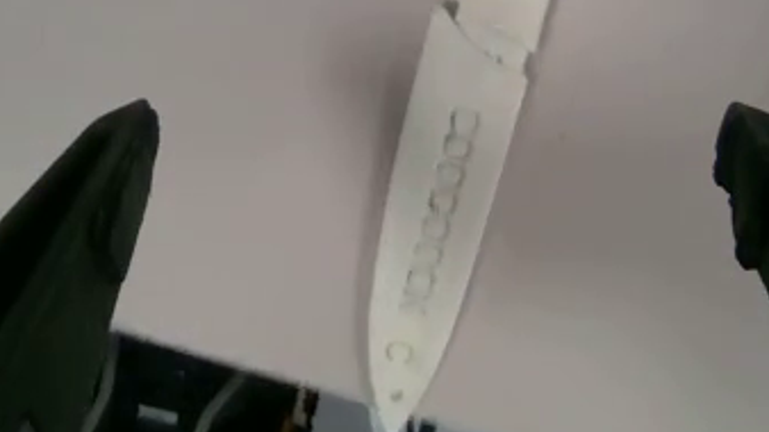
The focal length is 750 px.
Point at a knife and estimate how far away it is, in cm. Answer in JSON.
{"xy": [481, 39], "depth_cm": 16.9}
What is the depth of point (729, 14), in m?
0.166
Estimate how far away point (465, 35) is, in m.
0.169
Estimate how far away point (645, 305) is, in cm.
18.3
